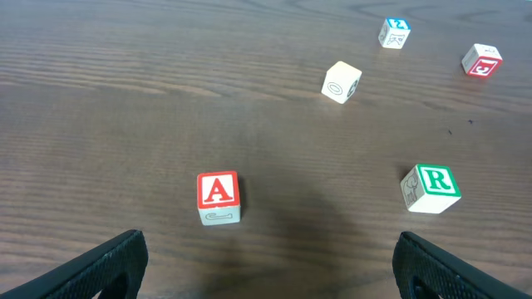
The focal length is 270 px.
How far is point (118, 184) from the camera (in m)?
0.227
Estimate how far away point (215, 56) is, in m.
0.347
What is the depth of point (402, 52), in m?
0.390
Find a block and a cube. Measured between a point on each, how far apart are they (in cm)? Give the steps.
Block: at (429, 187), depth ≈ 21.3 cm
Cube: at (342, 77), depth ≈ 29.1 cm
Gap in the image plane ≈ 11.8 cm
Depth gap = 29.1 - 21.3 = 7.8 cm
Distance = sqrt(gap in the image plane^2 + depth gap^2) = sqrt(11.8^2 + 7.8^2) = 14.1 cm
